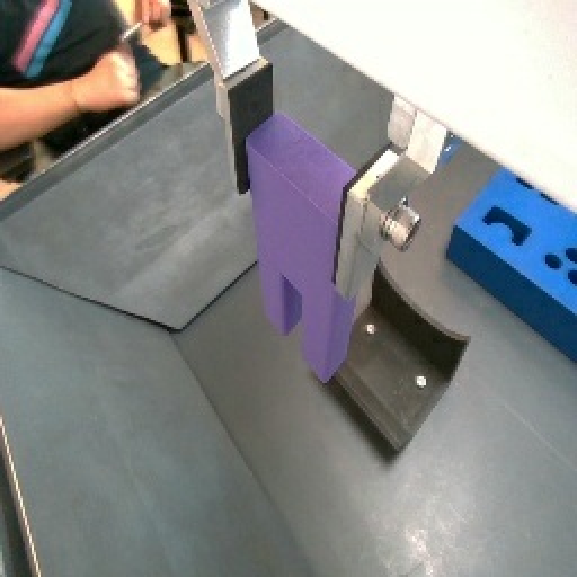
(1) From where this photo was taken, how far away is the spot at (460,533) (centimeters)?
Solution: 33.9 cm
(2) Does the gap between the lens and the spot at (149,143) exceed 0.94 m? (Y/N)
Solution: N
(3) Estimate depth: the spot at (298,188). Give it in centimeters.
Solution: 12.9 cm
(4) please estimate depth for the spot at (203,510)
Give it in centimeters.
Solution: 31.8 cm
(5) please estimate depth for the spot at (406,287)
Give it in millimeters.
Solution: 476 mm
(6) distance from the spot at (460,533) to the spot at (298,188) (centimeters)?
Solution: 34.0 cm
